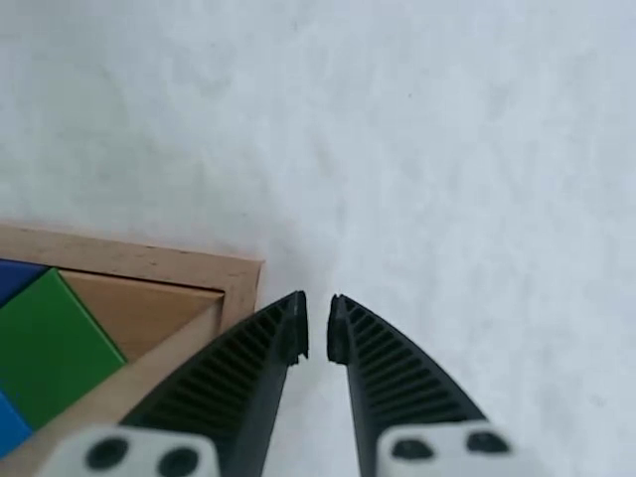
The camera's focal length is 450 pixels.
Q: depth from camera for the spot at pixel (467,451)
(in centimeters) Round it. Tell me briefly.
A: The range from the camera to the spot at pixel (467,451) is 7 cm.
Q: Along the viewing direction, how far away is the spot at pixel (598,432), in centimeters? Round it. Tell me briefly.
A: The camera is separated from the spot at pixel (598,432) by 15 cm.
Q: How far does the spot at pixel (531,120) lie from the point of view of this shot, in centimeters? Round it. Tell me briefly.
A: The spot at pixel (531,120) sits 14 cm from the camera.
